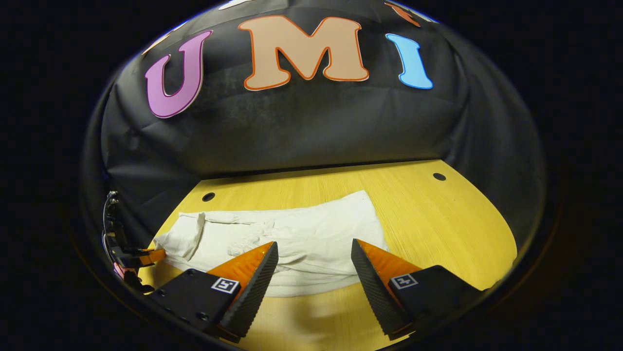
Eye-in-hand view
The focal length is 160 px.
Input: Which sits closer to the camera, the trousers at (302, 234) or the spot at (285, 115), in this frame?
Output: The trousers at (302, 234)
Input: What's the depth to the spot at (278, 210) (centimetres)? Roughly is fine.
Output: 41 cm
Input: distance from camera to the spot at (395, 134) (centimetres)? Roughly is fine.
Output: 47 cm
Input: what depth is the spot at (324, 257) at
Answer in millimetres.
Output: 240 mm
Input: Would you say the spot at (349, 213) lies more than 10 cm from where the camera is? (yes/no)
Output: Yes
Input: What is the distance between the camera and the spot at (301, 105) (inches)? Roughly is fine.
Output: 16 in
